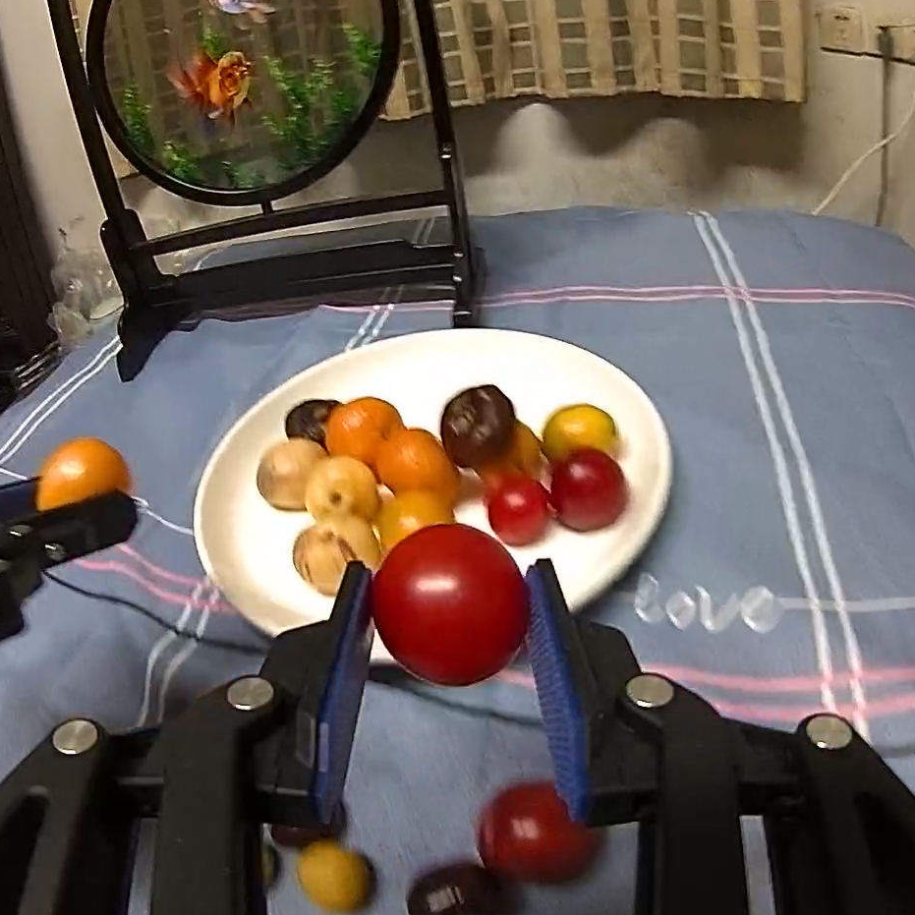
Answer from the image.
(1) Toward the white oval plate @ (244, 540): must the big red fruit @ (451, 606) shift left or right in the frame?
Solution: Left
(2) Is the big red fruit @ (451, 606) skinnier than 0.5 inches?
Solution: No
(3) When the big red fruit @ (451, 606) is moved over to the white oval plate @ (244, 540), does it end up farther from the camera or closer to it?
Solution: Farther
